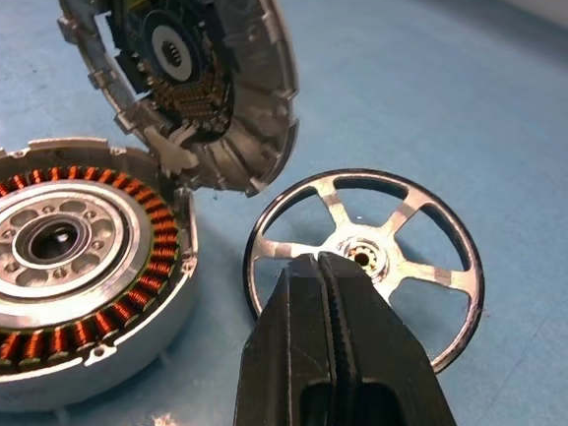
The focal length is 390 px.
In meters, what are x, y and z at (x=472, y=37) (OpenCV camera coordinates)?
(0.166, -0.155, 0.348)

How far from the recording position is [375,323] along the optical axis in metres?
0.072

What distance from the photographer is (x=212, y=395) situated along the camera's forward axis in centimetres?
13.1

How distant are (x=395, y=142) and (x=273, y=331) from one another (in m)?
0.192

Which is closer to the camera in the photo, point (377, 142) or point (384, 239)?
point (384, 239)

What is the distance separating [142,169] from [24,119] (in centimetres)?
10.6

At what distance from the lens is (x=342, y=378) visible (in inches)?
2.48

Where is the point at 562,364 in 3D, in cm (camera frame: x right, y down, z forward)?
(11.0, 6.0, 15.7)

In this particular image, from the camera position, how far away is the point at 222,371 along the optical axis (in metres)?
0.136

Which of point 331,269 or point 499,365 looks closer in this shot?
point 331,269

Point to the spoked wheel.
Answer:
[362,265]

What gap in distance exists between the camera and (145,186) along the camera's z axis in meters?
0.154

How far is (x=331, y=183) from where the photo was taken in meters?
0.160

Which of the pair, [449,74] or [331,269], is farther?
[449,74]

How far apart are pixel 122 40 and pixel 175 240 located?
69 mm

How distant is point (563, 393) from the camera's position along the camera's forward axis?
0.489 ft

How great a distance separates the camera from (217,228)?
0.579 ft

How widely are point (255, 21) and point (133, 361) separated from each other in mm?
98
